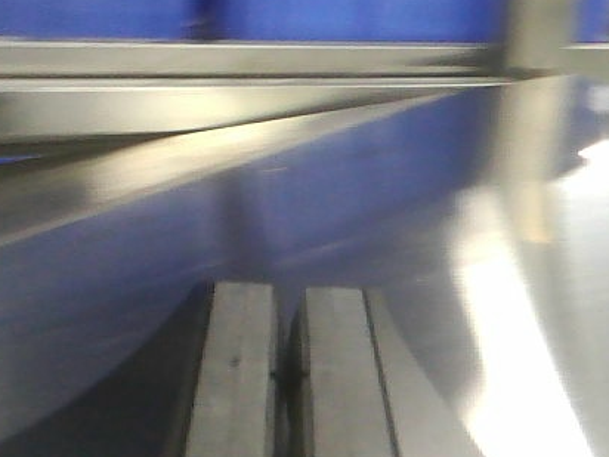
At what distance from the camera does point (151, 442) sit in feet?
0.243

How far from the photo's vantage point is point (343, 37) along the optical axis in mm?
733

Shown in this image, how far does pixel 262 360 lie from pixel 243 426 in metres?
0.014

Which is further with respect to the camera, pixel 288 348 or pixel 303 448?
pixel 288 348

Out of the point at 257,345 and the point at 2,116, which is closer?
the point at 257,345

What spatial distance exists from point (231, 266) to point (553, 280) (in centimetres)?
18.4

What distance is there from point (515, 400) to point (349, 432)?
0.884 feet

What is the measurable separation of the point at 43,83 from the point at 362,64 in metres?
0.306

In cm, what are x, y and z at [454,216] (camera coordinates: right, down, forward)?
(9.9, -0.8, 49.2)

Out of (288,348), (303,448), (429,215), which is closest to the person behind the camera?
(303,448)

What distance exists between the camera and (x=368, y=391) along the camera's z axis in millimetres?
90

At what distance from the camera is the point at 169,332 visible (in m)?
0.101

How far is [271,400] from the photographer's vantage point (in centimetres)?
8.8

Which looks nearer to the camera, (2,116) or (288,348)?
(288,348)

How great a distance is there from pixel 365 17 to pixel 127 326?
47.1 cm

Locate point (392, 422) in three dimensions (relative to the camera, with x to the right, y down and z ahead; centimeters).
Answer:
(1.0, 2.1, 8.4)

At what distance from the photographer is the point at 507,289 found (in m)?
0.413

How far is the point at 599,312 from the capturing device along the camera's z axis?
1.304 ft

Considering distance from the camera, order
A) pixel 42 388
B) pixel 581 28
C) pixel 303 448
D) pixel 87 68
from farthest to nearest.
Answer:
pixel 581 28
pixel 87 68
pixel 42 388
pixel 303 448

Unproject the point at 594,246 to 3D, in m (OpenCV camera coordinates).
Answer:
(0.178, 0.010, 0.464)

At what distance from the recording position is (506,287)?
1.360 ft

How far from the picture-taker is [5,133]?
577 millimetres

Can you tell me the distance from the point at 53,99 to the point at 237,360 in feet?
1.766
